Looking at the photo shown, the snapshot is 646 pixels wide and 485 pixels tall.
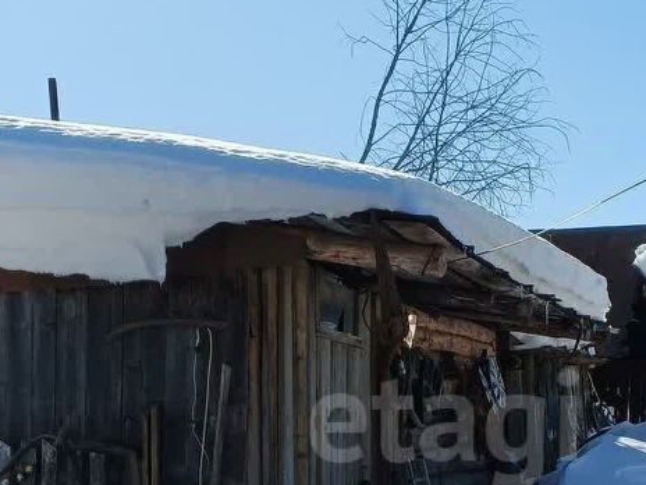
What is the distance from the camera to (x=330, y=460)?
24.7ft

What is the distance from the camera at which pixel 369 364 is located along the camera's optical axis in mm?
8370

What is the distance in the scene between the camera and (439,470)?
9.73m

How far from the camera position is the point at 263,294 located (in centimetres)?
684

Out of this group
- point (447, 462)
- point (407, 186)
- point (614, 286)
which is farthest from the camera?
point (614, 286)

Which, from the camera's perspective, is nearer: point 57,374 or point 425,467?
point 57,374

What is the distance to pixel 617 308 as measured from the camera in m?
22.5

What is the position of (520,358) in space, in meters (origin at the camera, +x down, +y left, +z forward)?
(1.25, -2.11, 13.07)

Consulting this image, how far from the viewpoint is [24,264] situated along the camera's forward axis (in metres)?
6.72

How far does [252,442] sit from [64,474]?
1054 millimetres

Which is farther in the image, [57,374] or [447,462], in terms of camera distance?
[447,462]

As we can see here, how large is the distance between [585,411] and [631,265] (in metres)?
5.71

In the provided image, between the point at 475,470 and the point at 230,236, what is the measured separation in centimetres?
495

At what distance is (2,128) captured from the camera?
6.63m

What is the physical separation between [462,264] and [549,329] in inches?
134

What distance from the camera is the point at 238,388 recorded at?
264 inches

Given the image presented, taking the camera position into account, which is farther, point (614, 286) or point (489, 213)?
point (614, 286)

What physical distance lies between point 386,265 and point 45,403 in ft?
6.78

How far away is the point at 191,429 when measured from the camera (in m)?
6.77

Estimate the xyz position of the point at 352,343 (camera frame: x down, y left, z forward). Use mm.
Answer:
(663, -200, 8087)

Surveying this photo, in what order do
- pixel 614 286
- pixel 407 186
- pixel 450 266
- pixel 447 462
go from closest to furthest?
pixel 407 186, pixel 450 266, pixel 447 462, pixel 614 286

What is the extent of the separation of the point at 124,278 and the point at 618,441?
586cm

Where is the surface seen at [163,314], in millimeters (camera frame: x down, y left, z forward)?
(398, 872, 6923)
